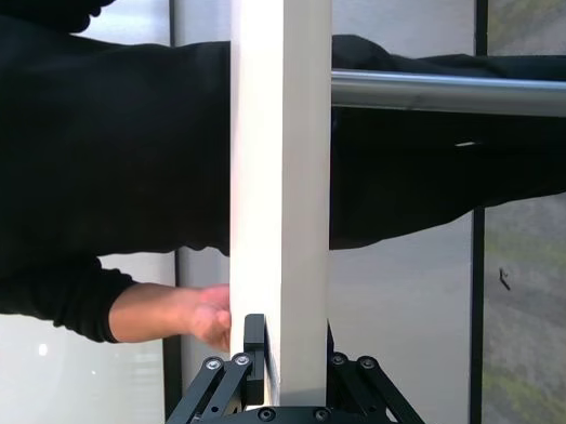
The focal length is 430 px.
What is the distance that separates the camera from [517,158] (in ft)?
2.746

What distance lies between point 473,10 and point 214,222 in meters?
1.214

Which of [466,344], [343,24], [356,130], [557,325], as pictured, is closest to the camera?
[356,130]

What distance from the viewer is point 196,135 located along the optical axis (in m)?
0.640

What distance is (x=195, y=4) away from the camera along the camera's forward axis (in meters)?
1.249

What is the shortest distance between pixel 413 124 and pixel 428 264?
0.808 m

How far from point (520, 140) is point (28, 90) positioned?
2.718 feet

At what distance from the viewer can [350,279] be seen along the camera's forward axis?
4.555 feet

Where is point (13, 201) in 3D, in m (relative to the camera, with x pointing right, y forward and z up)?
(-0.378, 0.571, 0.015)

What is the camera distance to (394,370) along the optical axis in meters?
1.432

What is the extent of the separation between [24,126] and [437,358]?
140.4 centimetres

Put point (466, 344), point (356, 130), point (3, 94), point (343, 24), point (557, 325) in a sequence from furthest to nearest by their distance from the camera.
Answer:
point (466, 344) → point (343, 24) → point (557, 325) → point (356, 130) → point (3, 94)

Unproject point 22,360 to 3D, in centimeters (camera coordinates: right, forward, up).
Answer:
(-76.1, 118.2, -43.4)

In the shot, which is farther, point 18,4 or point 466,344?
point 466,344

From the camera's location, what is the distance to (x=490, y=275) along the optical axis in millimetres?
1414

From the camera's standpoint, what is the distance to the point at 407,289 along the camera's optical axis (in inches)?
56.24

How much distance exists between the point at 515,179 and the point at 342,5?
0.791 metres

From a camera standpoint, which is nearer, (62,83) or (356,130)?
(62,83)

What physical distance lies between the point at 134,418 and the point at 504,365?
1162 mm

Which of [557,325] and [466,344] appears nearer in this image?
[557,325]

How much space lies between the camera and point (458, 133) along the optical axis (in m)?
0.777

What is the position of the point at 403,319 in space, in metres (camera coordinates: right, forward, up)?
(0.399, 1.432, -0.359)

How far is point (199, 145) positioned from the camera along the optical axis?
0.644m
